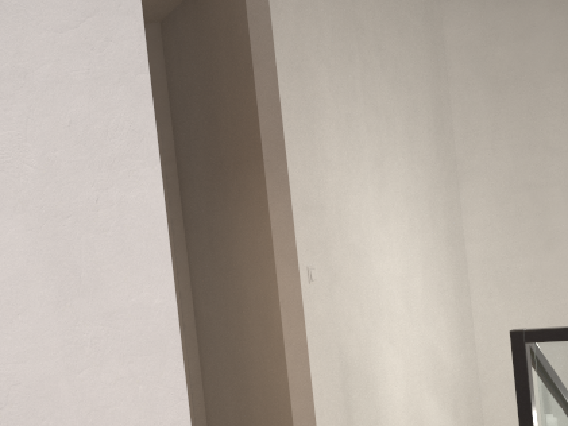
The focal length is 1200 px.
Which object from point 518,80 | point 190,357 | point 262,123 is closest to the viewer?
point 262,123

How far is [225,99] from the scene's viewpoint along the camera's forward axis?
567 centimetres

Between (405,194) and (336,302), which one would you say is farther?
(405,194)

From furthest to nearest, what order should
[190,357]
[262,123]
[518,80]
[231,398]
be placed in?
[518,80], [190,357], [231,398], [262,123]

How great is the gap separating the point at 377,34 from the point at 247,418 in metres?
2.06

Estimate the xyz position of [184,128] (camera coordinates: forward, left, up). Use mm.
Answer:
(6442, 535, 450)

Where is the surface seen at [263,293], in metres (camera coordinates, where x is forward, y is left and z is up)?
(5.43, 0.09, -0.36)

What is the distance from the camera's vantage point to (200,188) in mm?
6261

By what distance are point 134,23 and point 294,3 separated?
3546 mm

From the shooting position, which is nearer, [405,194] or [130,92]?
[130,92]

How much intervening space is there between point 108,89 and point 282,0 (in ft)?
11.4

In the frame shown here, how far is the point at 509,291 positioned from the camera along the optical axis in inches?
287

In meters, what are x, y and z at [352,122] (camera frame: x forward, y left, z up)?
(5.89, -0.32, 0.43)

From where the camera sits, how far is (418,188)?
661 cm

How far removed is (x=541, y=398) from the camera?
180 inches

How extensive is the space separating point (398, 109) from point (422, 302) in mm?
1024

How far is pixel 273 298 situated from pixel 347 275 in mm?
481

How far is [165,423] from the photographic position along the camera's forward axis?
193 cm

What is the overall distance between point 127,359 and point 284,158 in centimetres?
332

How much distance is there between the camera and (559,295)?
740 centimetres

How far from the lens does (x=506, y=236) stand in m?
7.31

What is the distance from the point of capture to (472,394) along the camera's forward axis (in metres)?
7.08

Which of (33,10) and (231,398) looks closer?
(33,10)
